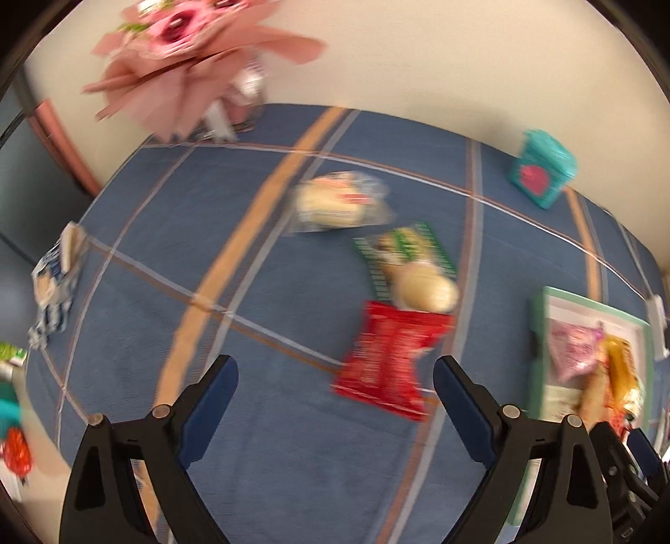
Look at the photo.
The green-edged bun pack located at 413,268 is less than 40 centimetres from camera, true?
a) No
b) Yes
b
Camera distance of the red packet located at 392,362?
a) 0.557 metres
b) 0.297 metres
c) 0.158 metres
c
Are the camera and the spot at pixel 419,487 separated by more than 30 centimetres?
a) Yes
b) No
b
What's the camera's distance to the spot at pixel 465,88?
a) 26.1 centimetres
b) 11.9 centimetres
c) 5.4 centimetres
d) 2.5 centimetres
a
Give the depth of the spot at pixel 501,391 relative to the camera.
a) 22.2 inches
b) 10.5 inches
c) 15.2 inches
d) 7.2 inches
d
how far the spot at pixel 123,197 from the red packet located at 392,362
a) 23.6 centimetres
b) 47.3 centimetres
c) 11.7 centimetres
b
